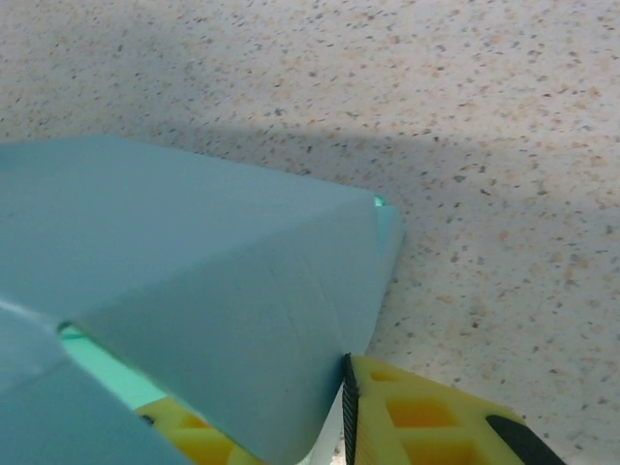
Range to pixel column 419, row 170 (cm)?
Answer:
The estimated depth of pixel column 419, row 170 from the camera is 16.8 cm.
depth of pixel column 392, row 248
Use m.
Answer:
Pixel column 392, row 248 lies at roughly 0.153 m from the camera.
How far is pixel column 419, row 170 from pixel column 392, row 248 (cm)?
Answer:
The Euclidean distance from pixel column 419, row 170 to pixel column 392, row 248 measures 4.0 cm.
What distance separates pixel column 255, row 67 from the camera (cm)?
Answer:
Pixel column 255, row 67 lies at roughly 21.1 cm from the camera.
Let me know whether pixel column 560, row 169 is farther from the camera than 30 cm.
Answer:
no
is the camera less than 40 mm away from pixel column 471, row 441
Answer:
no
